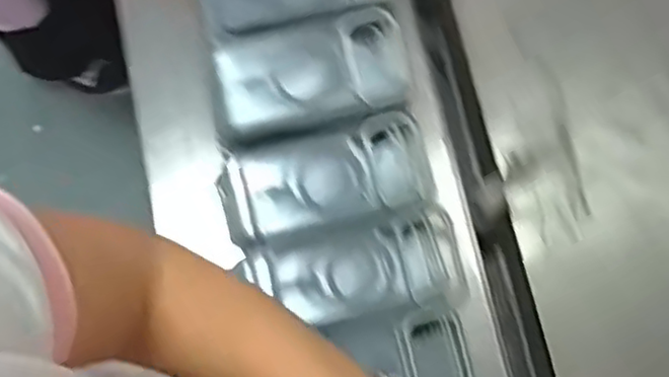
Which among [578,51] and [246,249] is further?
[578,51]

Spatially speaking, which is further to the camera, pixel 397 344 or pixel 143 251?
pixel 397 344

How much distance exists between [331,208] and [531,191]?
0.798 feet

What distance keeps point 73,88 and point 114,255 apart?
47.70 inches

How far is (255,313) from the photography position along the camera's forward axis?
0.38 metres

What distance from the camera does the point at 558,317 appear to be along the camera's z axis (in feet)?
2.36

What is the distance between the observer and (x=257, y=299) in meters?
0.38

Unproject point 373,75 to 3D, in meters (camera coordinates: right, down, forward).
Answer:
(0.031, -0.091, 0.555)

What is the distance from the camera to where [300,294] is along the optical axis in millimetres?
560

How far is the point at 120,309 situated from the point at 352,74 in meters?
0.28

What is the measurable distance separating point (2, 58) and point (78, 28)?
340 millimetres

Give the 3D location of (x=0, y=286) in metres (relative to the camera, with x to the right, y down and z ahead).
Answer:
(-0.116, 0.034, 0.239)

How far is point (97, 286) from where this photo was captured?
35.0cm

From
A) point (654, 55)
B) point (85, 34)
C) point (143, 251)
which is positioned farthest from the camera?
point (85, 34)

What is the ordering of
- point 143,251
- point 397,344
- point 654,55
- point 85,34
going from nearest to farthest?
point 143,251
point 397,344
point 654,55
point 85,34

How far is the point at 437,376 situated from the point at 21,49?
1199 millimetres

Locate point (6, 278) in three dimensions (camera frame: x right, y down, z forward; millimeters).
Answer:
(-116, 32, 245)

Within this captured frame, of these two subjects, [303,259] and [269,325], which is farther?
[303,259]

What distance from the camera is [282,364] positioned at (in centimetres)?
36.9

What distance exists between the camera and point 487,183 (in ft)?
1.95

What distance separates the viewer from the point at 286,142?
1.866 ft

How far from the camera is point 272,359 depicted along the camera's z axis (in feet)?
1.21

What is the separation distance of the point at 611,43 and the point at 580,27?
0.117 ft
